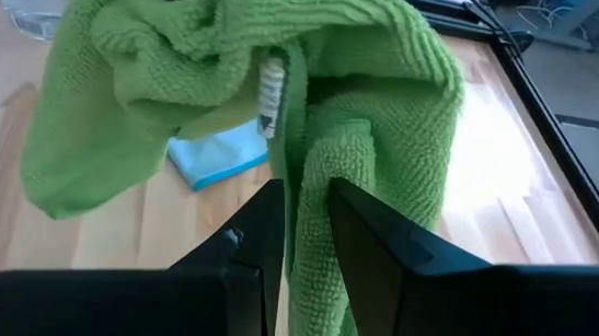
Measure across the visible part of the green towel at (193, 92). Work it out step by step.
Real size ≈ 13.2 cm
Opposite edges: (60, 27), (438, 211)
Size in pixels = √((438 − 60)² + (211 − 27)²) = 420 px
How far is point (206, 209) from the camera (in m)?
0.316
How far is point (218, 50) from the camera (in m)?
0.097
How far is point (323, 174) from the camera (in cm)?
10.5
